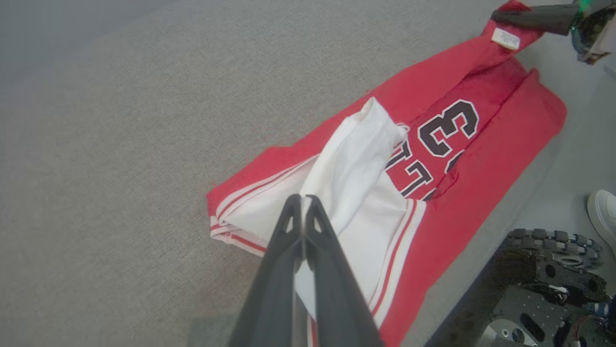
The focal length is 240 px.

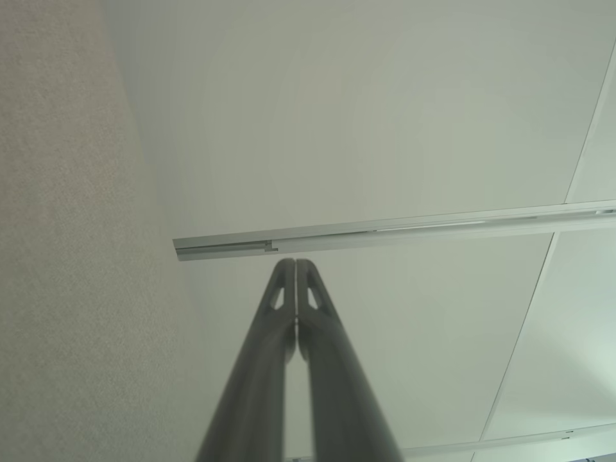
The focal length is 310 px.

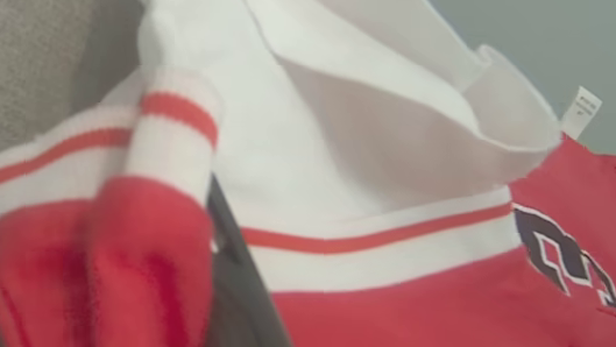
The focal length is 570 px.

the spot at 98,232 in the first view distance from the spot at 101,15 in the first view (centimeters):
27.9
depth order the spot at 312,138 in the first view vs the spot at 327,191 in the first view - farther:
spot at 312,138 in the first view
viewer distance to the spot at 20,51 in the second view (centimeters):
20.2
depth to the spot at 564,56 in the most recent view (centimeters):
78.8
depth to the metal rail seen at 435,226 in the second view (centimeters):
79.7
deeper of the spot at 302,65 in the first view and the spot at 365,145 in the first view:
spot at 302,65 in the first view
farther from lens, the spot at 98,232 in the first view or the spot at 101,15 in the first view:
spot at 101,15 in the first view
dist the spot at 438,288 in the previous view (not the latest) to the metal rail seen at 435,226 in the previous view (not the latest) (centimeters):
20.0
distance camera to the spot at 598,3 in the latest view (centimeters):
73.2
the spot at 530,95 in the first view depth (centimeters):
27.0
